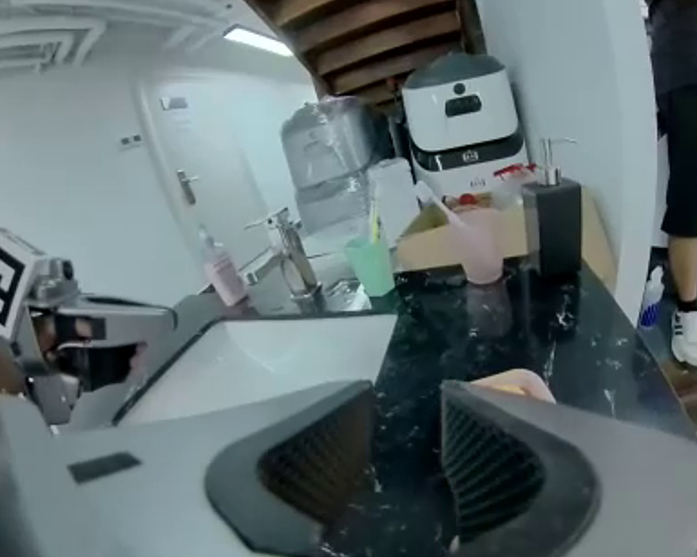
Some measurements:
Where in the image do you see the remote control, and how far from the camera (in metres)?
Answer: no remote control in view
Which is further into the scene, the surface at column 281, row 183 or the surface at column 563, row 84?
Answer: the surface at column 281, row 183
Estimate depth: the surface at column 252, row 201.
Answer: approximately 3.151 metres
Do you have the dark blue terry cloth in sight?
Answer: no
